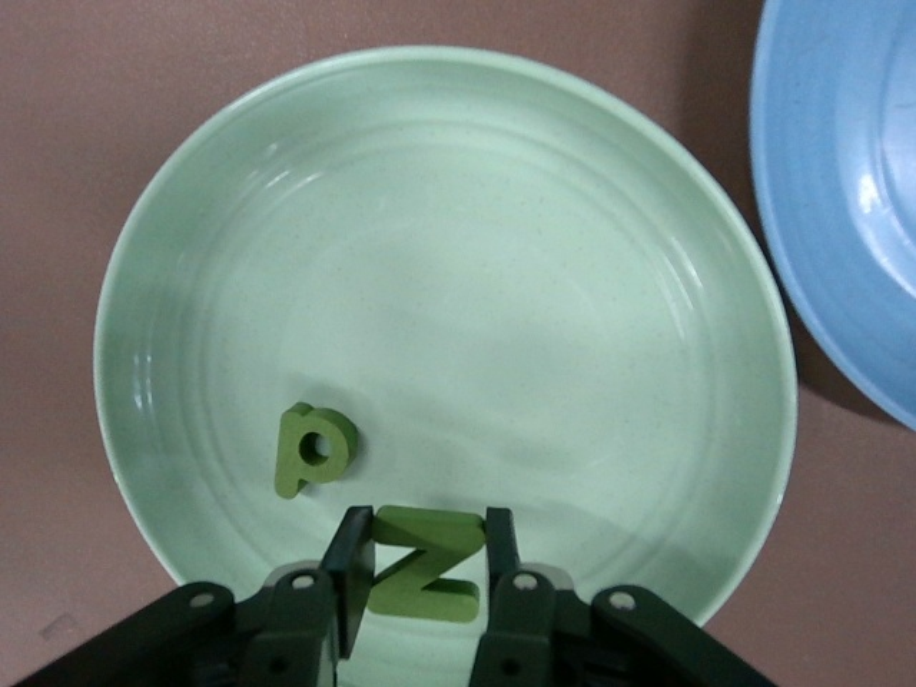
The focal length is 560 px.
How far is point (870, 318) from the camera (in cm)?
14.4
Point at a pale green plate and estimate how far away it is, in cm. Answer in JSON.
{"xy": [447, 246], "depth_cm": 16.3}
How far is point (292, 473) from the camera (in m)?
0.180
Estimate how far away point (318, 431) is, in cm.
17.6
